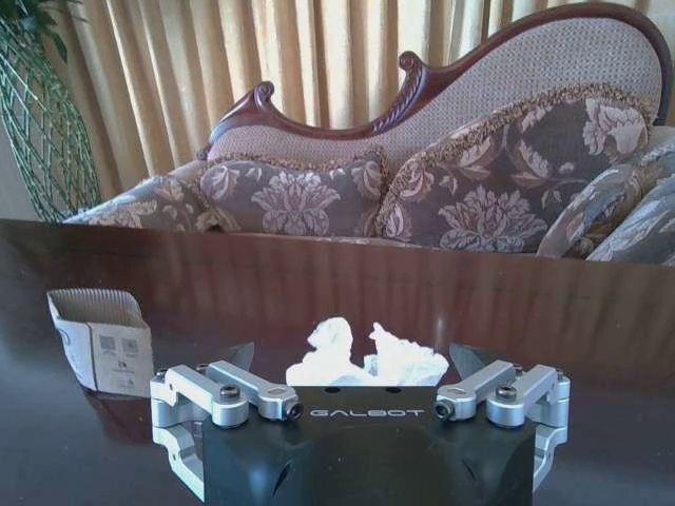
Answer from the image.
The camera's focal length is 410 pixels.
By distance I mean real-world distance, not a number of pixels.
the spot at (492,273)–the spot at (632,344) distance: 132 millimetres
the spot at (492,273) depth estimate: 410 millimetres
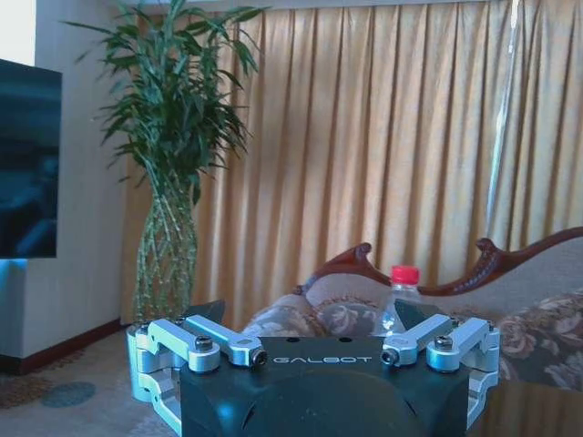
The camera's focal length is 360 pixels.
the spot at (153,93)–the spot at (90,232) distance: 1191 millimetres
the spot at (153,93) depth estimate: 1741 millimetres
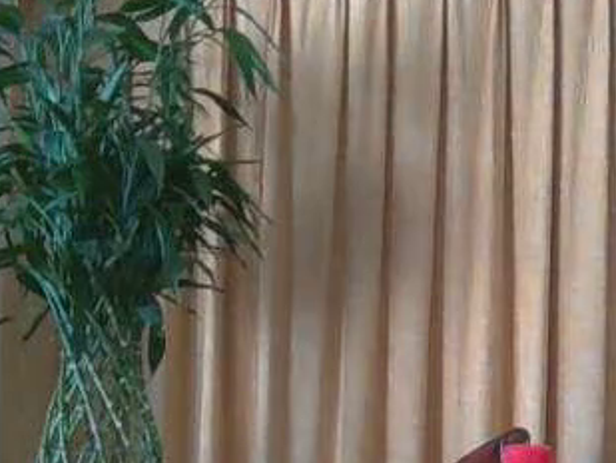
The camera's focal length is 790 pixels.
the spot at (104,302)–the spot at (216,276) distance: 689 millimetres
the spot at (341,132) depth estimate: 2648 millimetres
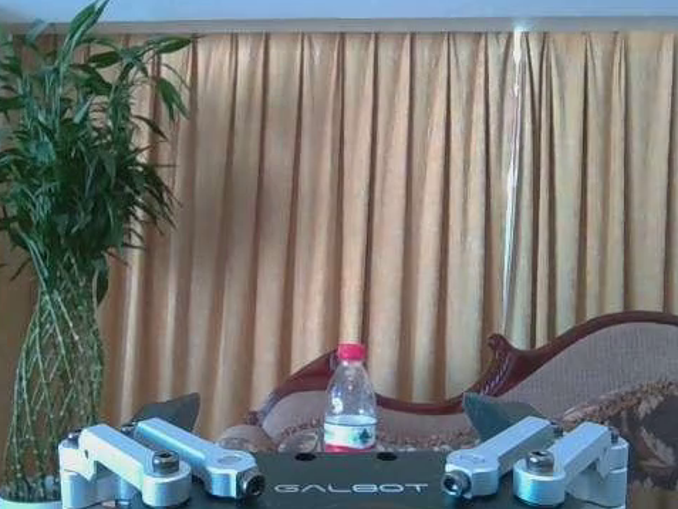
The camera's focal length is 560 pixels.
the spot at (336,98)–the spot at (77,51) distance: 1319 millimetres
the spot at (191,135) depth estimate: 2735 millimetres
